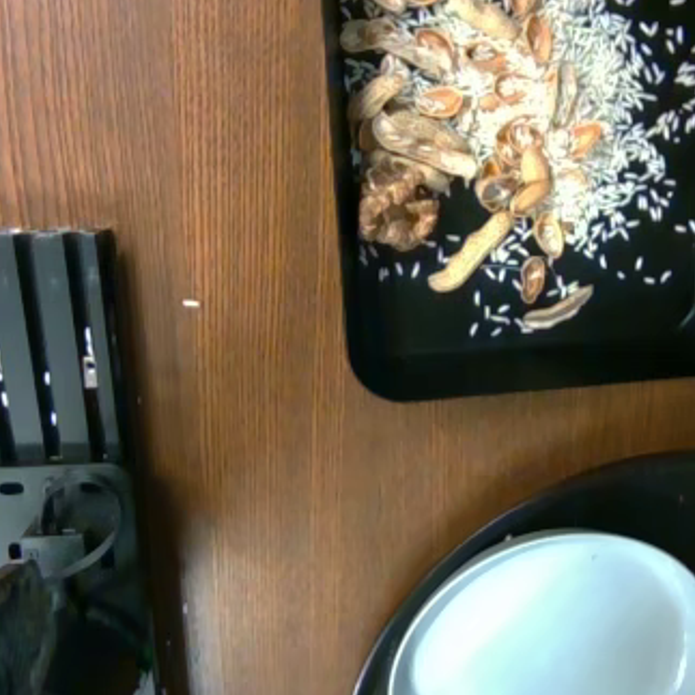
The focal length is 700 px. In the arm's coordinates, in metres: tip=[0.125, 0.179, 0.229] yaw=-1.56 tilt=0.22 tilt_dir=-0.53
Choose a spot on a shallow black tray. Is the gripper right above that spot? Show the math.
Shallow black tray: pixel (659, 332)
Spot straight below the gripper: (334, 287)
Error right in the image ~ 0.162 m
Error up in the image ~ -0.024 m
Image right, in the arm's axes = (cos(yaw), sin(yaw)) = (cos(-1.56), sin(-1.56)) = (0.011, -1.000)
Image up, in the arm's axes = (-sin(yaw), cos(yaw)) = (1.000, 0.011)
Move = error right * image right + error up * image up = 0.162 * (0.011, -1.000) + (-0.024) * (1.000, 0.011) = (-0.022, -0.162) m
Goal = tip + move = (0.125, 0.179) + (-0.022, -0.162) = (0.103, 0.017) m
Distance to move = sqrt((-0.022)**2 + (-0.162)**2) = 0.163 m
Lined up (within 0.02 m)? 0.163 >= 0.02, so no
